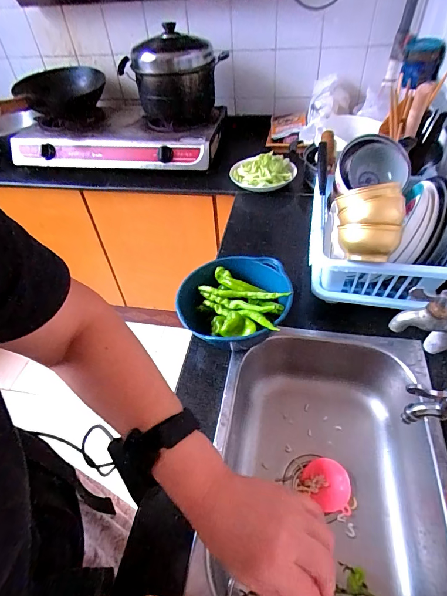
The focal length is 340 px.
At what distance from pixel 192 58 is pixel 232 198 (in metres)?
0.487

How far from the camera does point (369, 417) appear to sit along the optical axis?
0.679 meters

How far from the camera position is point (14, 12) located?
1.455 meters

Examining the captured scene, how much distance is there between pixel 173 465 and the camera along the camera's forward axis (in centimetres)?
31.4

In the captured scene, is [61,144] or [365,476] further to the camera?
[61,144]

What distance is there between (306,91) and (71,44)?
1.065 m

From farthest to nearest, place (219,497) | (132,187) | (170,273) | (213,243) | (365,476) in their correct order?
(170,273), (213,243), (132,187), (365,476), (219,497)

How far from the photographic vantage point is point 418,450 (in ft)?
2.013

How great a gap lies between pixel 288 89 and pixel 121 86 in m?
0.791

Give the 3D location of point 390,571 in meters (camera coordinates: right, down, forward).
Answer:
(0.255, 0.417, 0.522)

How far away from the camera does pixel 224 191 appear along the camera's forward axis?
114.2 cm

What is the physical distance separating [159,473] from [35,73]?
1.936 meters

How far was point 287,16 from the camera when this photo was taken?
1.218 meters

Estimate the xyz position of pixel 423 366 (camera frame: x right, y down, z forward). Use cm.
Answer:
(35.8, 12.3, 61.1)

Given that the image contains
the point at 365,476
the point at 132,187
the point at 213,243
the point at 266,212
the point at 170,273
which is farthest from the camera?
the point at 170,273

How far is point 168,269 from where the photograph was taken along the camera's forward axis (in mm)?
1556

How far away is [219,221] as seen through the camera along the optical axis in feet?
4.132

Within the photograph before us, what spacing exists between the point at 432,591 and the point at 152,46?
1493 mm

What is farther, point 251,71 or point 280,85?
point 280,85

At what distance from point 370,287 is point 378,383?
189mm

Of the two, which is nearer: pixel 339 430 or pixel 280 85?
pixel 339 430

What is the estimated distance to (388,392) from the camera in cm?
65.9

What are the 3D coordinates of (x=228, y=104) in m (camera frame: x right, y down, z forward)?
(0.022, -0.849, 1.498)
